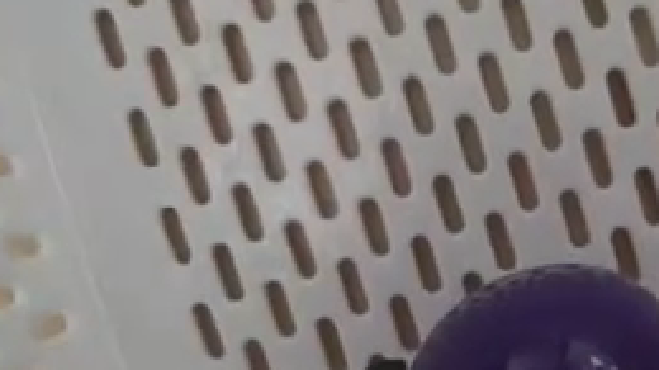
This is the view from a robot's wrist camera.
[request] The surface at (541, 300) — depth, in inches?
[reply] 3.2 in
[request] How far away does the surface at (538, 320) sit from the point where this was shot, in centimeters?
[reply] 7.9 cm
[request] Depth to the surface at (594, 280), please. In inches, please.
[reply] 3.3 in
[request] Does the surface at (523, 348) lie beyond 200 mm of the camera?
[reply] no
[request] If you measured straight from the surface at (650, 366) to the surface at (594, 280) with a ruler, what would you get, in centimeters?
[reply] 1.1 cm
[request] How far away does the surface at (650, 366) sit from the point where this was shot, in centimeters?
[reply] 7.7 cm
